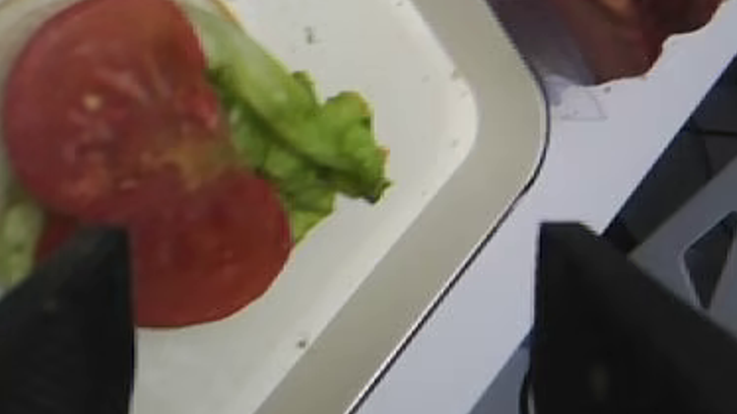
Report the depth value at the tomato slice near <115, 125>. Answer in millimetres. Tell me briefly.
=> Relative to the camera, the tomato slice near <115, 125> sits at a depth of 228 millimetres.
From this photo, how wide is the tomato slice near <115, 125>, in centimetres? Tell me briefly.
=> Measured across, the tomato slice near <115, 125> comes to 4.9 centimetres.
